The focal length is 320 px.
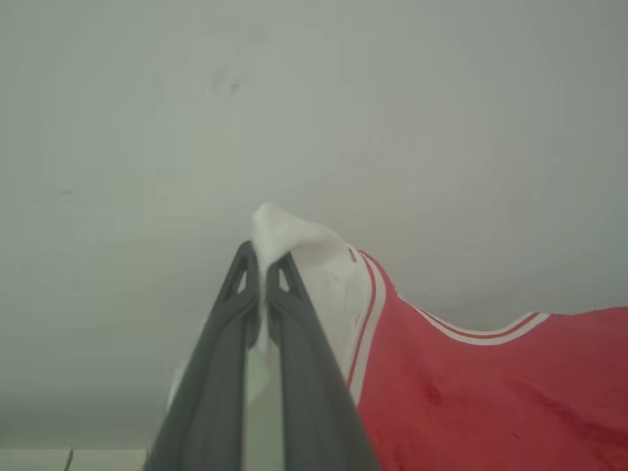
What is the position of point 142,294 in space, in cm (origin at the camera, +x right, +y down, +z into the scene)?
(-15.5, 5.4, 27.4)

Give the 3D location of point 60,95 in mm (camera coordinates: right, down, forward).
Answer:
(-168, -93, 189)

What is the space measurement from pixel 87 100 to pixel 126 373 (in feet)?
0.89

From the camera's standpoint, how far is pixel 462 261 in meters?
0.32

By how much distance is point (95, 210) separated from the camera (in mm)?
230

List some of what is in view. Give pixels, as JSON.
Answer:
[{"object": "garment", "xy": [517, 392]}]

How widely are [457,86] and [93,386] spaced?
445mm

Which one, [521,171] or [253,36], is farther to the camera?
[521,171]

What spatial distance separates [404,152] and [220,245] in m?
0.17

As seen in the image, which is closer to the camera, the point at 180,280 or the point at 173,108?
the point at 173,108

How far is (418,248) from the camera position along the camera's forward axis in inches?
11.78

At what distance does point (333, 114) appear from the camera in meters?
0.23

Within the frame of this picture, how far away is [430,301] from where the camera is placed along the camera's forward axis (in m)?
0.34

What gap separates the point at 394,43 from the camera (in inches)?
8.40

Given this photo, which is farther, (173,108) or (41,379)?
(41,379)

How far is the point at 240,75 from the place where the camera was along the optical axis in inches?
8.06

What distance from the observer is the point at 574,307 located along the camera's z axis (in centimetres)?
38.0

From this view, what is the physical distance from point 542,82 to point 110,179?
33.1cm
